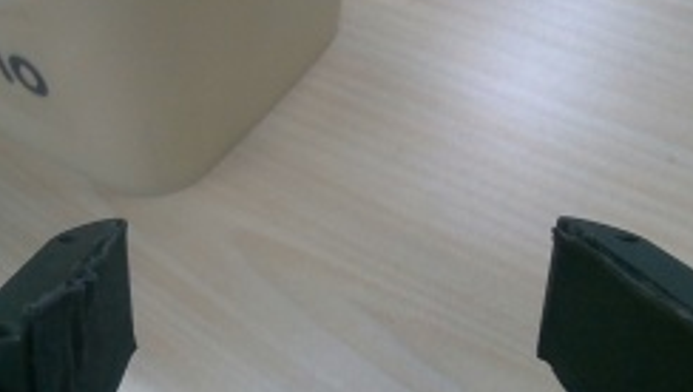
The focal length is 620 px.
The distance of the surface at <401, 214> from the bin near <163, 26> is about 4 inches.
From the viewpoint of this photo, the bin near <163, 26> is 7 inches away.
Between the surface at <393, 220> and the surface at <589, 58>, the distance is 5 inches.
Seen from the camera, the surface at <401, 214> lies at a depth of 9 inches.
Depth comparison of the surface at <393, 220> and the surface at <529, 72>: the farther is the surface at <529, 72>.
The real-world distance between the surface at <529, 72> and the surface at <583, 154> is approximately 2 inches.
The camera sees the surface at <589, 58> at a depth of 11 inches.
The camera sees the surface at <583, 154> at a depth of 10 inches.
